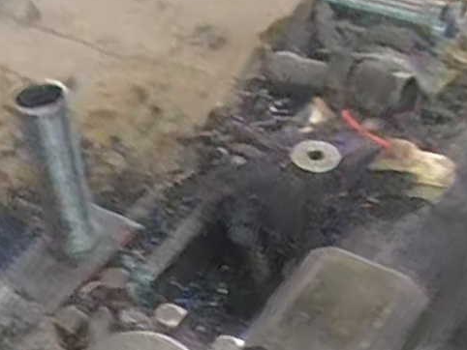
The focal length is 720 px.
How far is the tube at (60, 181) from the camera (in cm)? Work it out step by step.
Endpoints: (38, 83), (76, 260)
Real size: about 18.0 cm
Size in pixels = sqrt((76 - 38)^2 + (260 - 83)^2) = 181 px
Depth = focal length * real size / size in pixels = 720 * 18.0 / 181 = 71.6 cm
